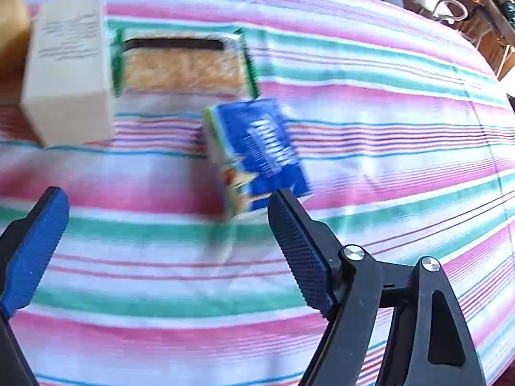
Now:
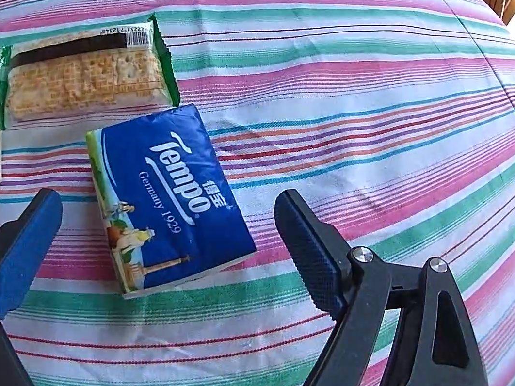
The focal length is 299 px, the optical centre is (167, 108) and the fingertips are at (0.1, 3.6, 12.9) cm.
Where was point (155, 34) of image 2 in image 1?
[242, 45]
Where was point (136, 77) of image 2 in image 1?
[231, 74]
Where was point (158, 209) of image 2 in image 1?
[257, 162]
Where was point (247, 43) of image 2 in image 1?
[296, 61]
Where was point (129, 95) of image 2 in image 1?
[224, 86]
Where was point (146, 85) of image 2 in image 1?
[238, 80]
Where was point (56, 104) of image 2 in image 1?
[168, 84]
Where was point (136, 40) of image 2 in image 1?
[231, 47]
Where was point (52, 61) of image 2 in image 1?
[167, 50]
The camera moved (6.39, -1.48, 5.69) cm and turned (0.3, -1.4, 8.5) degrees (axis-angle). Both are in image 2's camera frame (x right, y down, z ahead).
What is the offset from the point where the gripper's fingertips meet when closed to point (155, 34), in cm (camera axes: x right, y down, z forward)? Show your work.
Same point in image 1: (242, 45)
Lens distortion: small
With the camera's turn undone = (242, 45) rotated by (-0.3, 1.4, -8.5) degrees = (240, 35)
Parallax in x = 240 − 155 = 85 px
Pixels from centre = 240 − 167 = 73 px
Depth = (focal length × move right − pixels from centre × move ahead) / parallax = (299 × 6.39 − 73 × 5.69) / 85 = (1910.61 − 415.37) / 85 = 1495.24 / 85 = 17.6 cm
Right of the camera = (x − centre x) × depth / focal length = (155 − 167) × 17.6 / 299 = -0.7 cm
Down from the camera = (y − centre y) × depth / focal length = (34 − 108) × 17.6 / 299 = -4.4 cm
Offset = (right, down, depth) − fingertips = (-0.7, -4.4, 17.6) − (0.1, 3.6, 12.9) = (-0.8, -8.0, 4.7) cm
Between the fingers? no
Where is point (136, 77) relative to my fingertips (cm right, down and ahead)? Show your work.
Same point in image 1: (231, 74)
Lens distortion: small
With the camera's turn undone = (231, 74) rotated by (-0.3, 1.4, -8.5) degrees = (233, 66)
Parallax in x = 233 − 136 = 97 px
Pixels from centre = 233 − 167 = 66 px
Depth = (focal length × move right − pixels from centre × move ahead) / parallax = (299 × 6.39 − 66 × 5.69) / 97 = (1910.61 − 375.54) / 97 = 1535.07 / 97 = 15.8 cm
Right of the camera = (x − centre x) × depth / focal length = (136 − 167) × 15.8 / 299 = -1.6 cm
Down from the camera = (y − centre y) × depth / focal length = (77 − 108) × 15.8 / 299 = -1.6 cm
Offset = (right, down, depth) − fingertips = (-1.6, -1.6, 15.8) − (0.1, 3.6, 12.9) = (-1.7, -5.2, 2.9) cm
Between the fingers? no
